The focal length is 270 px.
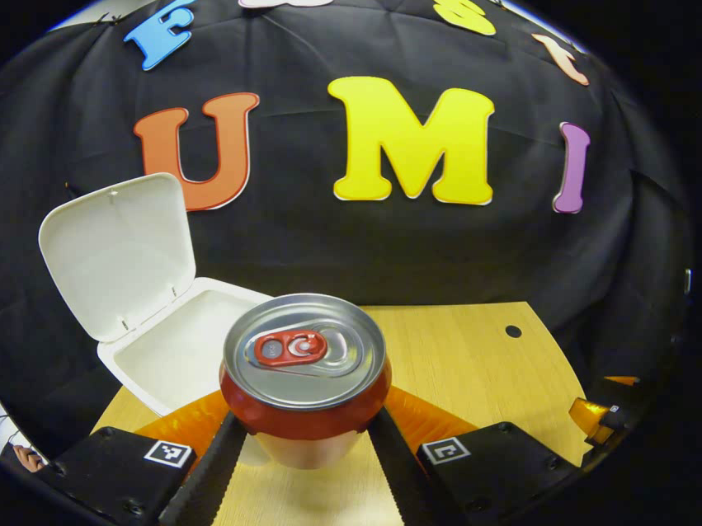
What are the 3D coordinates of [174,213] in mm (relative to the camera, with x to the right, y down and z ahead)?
(-215, -73, 268)

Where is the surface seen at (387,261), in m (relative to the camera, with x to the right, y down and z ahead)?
(0.082, -0.004, 0.590)

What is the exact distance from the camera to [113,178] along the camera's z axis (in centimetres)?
41.7

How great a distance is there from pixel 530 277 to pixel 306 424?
0.790m

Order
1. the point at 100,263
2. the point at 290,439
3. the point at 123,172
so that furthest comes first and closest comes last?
the point at 123,172
the point at 100,263
the point at 290,439

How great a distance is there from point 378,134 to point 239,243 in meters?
0.386

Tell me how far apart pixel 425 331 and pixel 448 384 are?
0.183 meters

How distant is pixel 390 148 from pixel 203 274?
1.726 ft

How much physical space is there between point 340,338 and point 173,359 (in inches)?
12.80

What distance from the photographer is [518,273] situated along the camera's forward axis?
0.639 metres

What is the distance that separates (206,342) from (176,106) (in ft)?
1.841

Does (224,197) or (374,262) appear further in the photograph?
(374,262)

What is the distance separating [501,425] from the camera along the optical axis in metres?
0.072

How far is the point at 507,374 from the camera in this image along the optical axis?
47.6 centimetres

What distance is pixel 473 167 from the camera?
0.479 meters

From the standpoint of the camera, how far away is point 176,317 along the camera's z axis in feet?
0.936

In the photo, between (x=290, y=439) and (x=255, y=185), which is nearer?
(x=290, y=439)

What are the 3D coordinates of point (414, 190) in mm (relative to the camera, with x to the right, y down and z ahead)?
(130, -164, 500)

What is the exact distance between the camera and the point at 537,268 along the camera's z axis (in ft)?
2.064

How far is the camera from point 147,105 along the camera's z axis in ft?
1.202

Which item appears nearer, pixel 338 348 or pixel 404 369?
pixel 338 348

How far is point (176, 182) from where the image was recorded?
255 millimetres

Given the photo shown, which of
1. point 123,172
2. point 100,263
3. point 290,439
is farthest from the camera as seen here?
point 123,172
